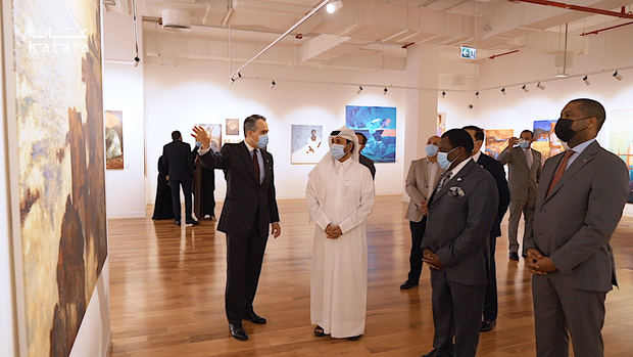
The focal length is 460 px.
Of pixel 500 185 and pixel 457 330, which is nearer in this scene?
pixel 457 330

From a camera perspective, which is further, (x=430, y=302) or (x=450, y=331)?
(x=430, y=302)

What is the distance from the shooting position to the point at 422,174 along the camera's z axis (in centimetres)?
513

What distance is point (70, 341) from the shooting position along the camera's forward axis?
1.92 metres

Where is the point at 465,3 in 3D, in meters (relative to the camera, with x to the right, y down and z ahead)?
(3.13, -3.68, 9.62)

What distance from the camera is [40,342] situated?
141 cm

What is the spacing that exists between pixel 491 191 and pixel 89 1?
8.77 ft

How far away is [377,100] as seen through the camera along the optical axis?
15.7 metres

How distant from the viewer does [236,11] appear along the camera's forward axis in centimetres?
800

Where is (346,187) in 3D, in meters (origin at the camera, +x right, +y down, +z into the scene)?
(0.25, 0.08, 3.81)

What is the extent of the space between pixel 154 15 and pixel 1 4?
928cm

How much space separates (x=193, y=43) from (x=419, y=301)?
1008 centimetres

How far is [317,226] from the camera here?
3969 mm

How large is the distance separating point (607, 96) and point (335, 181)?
1152 cm

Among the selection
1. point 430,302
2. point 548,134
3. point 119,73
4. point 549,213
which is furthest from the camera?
point 548,134

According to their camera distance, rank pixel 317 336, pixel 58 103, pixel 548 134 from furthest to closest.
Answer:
pixel 548 134
pixel 317 336
pixel 58 103

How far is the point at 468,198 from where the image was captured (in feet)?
10.1

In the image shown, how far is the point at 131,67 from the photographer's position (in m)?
10.0

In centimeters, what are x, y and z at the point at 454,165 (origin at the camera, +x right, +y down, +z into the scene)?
(98, -9, 323)

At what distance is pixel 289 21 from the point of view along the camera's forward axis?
336 inches

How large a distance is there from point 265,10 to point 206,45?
5.24m

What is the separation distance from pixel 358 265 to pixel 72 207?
245cm

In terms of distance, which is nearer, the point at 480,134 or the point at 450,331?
the point at 450,331
